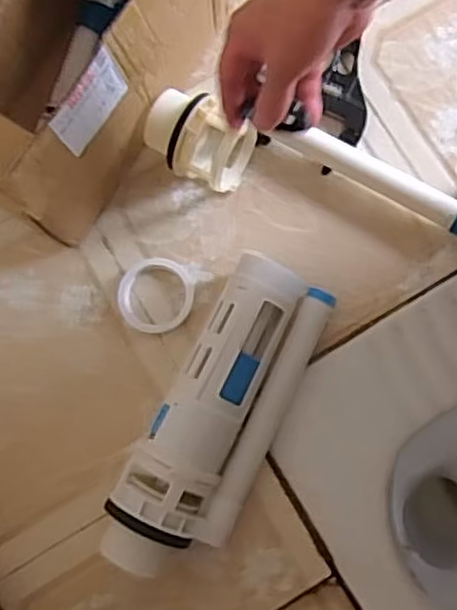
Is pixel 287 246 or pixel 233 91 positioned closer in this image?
pixel 233 91

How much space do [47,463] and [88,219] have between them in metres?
0.23

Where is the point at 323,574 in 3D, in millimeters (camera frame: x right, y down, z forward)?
(86, 240, 612)

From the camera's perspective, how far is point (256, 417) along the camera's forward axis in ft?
2.05

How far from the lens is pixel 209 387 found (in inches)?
22.76

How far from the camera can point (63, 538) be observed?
63.5cm

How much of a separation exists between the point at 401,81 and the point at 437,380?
30.5 centimetres

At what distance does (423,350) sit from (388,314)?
47mm

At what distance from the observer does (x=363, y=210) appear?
661mm

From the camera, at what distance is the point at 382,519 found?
62.3 cm

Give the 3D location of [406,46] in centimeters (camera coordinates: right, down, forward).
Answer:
(18.6, -26.9, 68.1)

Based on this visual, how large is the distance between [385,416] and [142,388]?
230 mm

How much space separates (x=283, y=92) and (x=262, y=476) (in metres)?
0.35

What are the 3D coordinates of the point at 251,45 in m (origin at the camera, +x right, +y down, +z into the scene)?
(0.017, -0.184, 0.471)

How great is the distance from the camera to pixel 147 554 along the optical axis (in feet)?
1.83

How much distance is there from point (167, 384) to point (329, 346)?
0.16 m

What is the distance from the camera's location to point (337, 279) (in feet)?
2.14

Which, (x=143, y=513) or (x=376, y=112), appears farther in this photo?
(x=376, y=112)

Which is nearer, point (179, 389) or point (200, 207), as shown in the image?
point (179, 389)

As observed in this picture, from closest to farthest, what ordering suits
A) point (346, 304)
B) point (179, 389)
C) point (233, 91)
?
point (233, 91)
point (179, 389)
point (346, 304)

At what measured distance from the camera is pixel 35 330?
0.67 metres

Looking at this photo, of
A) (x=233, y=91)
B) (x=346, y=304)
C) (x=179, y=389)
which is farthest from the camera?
(x=346, y=304)

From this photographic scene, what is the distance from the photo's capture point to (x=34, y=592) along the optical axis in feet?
2.08
